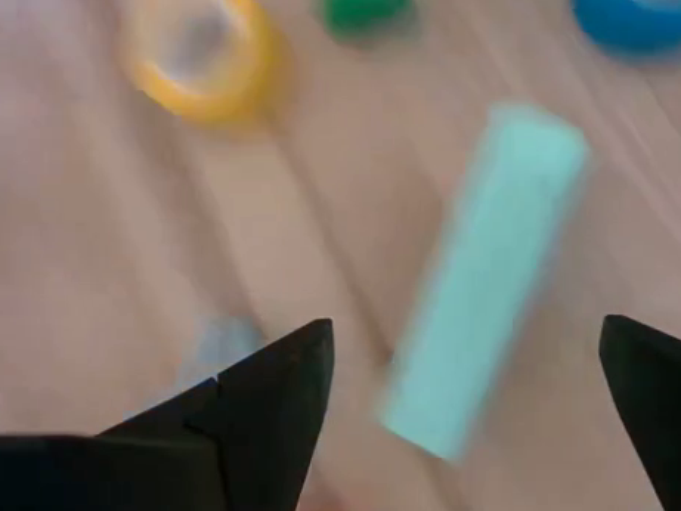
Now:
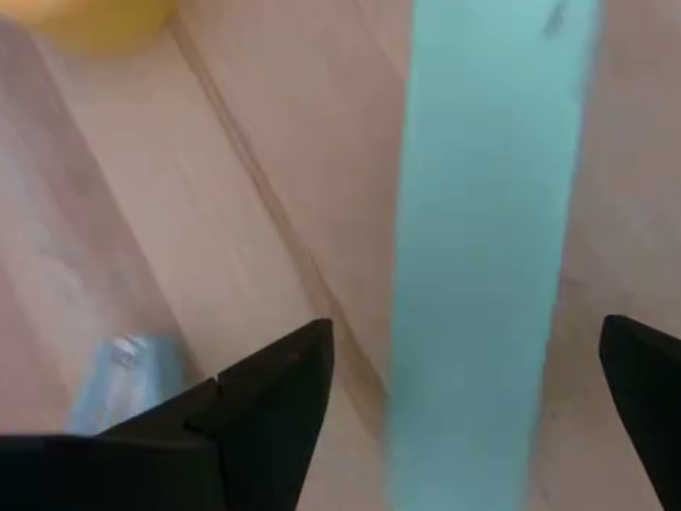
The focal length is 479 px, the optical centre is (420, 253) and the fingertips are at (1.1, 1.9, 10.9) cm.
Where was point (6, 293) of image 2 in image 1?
[139, 287]
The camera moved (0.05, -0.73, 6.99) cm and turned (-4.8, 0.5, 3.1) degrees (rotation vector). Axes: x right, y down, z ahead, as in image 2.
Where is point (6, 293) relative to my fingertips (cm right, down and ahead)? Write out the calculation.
In image 1: (139, 287)
Lens distortion: small
Corrected for the turn = (139, 287) rotated by (4.8, -0.5, -3.1) degrees = (136, 262)
Disparity in x = 136 − 6 = 130 px
Pixels from centre = 136 − 420 = -284 px
Depth = (focal length × move right − pixels from centre × move ahead) / disparity = (479 × 0.05 − (-284) × 6.99) / 130 = (23.95 − (-1985.16)) / 130 = 2009.11 / 130 = 15.5 cm
Right of the camera ≈ -13.6 cm
Down from the camera ≈ 1.3 cm
From the fingertips = (right, down, depth) − fingertips = (-13.6, 1.3, 15.5) − (1.1, 1.9, 10.9) = (-14.7, -0.6, 4.6) cm
Is that point where the fingertips would close? no
